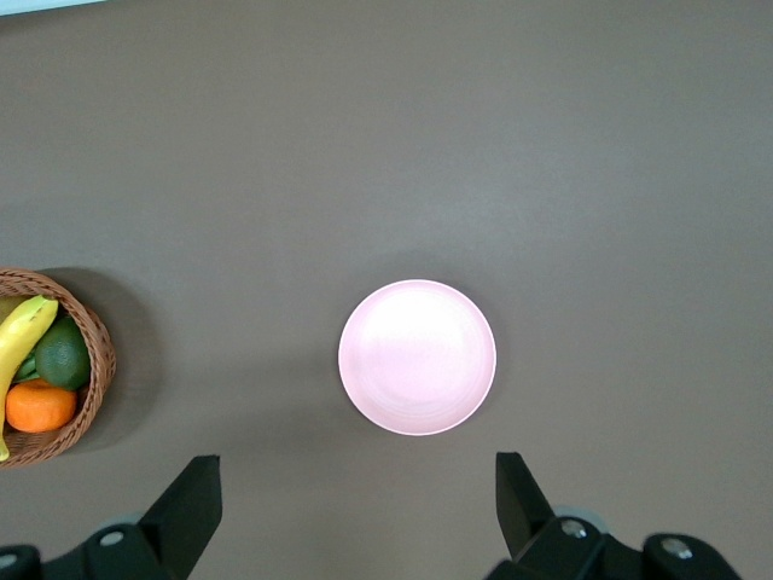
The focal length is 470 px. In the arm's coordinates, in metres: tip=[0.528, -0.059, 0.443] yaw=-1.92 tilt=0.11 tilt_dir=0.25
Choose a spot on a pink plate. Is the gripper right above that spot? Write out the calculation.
Pink plate: pixel (417, 351)
Where the gripper would land: (398, 328)
Gap right in the picture ≈ 0.025 m
Gap up in the picture ≈ -0.029 m
Picture right, in the arm's axes = (cos(yaw), sin(yaw)) = (cos(-1.92), sin(-1.92)) = (-0.342, -0.940)
Picture up, in the arm's axes = (-sin(yaw), cos(yaw)) = (0.940, -0.342)
Move = gap right × picture right + gap up × picture up = 0.025 × (-0.342, -0.940) + (-0.029) × (0.940, -0.342) = (-0.036, -0.014) m
Target = tip + move = (0.528, -0.059) + (-0.036, -0.014) = (0.492, -0.073) m
Distance to move = √((-0.036)² + (-0.014)²) = 0.039 m
Lined up (within 0.02 m)? 0.039 ≥ 0.02, so no
